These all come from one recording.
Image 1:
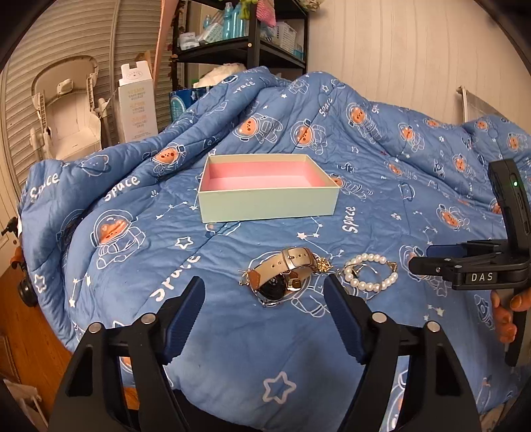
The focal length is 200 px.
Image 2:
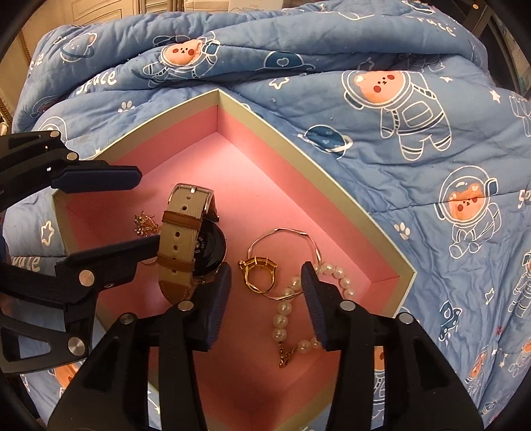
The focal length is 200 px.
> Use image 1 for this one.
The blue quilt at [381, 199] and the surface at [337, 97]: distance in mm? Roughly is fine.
about 338 mm
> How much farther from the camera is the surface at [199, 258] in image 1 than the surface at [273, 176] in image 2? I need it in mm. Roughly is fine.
58 mm
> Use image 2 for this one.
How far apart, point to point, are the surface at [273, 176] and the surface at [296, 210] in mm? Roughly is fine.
about 32 mm
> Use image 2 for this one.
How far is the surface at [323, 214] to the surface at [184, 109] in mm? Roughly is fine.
about 129 mm
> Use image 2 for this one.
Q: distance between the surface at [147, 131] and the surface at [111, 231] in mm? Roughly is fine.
about 80 mm
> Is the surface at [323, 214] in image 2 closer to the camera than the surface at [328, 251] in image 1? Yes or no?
yes
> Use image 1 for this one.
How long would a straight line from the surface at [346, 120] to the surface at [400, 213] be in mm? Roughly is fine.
about 330 mm
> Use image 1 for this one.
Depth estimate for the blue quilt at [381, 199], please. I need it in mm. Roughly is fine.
about 360 mm
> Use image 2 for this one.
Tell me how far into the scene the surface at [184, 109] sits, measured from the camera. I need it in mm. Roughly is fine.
about 130 mm
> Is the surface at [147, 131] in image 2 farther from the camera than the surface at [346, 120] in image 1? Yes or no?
no
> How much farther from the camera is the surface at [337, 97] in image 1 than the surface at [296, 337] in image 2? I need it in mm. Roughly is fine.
358 mm
